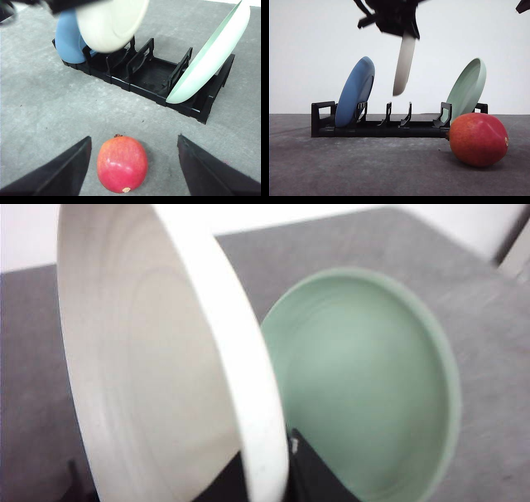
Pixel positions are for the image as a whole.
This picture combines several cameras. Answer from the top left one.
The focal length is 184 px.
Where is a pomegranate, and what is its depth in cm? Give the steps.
Location: (122, 163)
Endpoints: (97, 163), (147, 163)
Size in the image = 147 − 97 = 50 px
Actual size ≈ 7.4 cm
Distance from the camera = focal length × actual size / size in the image = 184 × 7.4 / 50 = 27.2 cm
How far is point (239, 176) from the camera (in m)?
0.08
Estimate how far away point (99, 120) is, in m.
0.38
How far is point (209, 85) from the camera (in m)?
0.33
